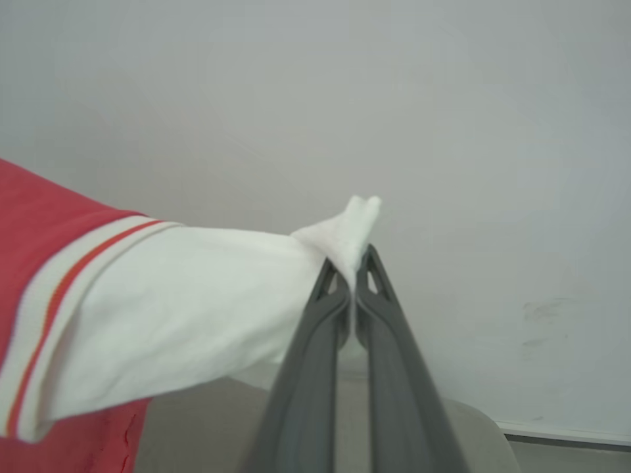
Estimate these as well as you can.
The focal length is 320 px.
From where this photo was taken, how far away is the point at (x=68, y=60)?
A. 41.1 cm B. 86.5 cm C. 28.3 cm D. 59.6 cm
A. 41.1 cm
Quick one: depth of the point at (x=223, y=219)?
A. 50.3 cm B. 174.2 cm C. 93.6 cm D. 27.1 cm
A. 50.3 cm
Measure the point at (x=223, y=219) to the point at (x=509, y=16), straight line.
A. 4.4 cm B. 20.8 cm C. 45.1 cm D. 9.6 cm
C. 45.1 cm
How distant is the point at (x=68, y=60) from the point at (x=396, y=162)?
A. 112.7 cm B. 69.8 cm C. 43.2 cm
C. 43.2 cm
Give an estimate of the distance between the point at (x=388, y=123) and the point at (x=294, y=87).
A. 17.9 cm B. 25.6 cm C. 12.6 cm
C. 12.6 cm
